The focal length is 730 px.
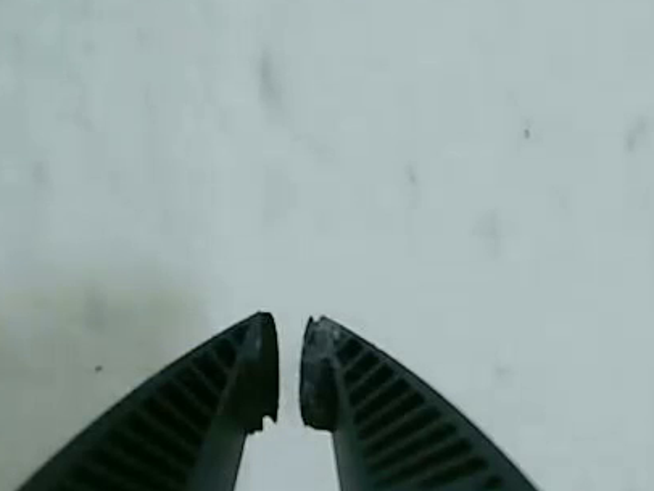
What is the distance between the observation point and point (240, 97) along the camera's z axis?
15.9 centimetres

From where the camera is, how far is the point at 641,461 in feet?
0.61

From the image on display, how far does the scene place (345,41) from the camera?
0.17 meters

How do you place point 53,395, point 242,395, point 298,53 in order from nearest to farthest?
point 242,395
point 53,395
point 298,53

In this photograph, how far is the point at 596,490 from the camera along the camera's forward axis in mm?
181

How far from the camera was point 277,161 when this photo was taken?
160mm

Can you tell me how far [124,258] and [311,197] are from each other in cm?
4.3

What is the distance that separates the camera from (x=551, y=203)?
0.19m

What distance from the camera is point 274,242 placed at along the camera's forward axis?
0.16 meters

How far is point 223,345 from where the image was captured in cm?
12.3

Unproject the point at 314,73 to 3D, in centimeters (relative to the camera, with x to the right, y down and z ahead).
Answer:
(-0.3, -3.9, 16.6)

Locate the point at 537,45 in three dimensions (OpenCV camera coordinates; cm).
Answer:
(5.4, -5.2, 19.1)

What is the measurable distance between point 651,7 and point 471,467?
165mm

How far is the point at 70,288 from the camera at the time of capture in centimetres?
14.1

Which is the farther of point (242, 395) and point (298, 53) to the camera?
point (298, 53)

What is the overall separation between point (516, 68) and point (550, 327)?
66 mm

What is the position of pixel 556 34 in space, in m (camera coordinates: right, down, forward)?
(0.060, -0.055, 0.194)

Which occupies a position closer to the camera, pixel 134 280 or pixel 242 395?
pixel 242 395

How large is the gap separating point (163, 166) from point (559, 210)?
0.10m

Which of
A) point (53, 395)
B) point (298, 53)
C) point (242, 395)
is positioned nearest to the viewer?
point (242, 395)

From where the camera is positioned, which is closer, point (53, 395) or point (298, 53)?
point (53, 395)

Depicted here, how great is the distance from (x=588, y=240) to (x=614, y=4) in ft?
0.22
